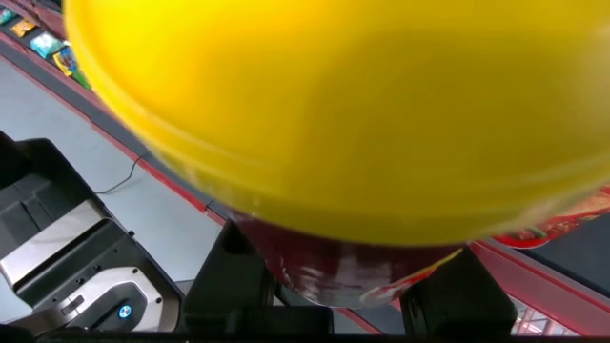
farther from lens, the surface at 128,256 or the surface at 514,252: The surface at 128,256
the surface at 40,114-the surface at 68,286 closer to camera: The surface at 68,286
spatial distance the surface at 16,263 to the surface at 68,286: 0.072 m
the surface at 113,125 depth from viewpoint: 1.472 m
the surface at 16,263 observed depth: 0.420 m
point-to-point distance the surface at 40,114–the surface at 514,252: 2.164 m
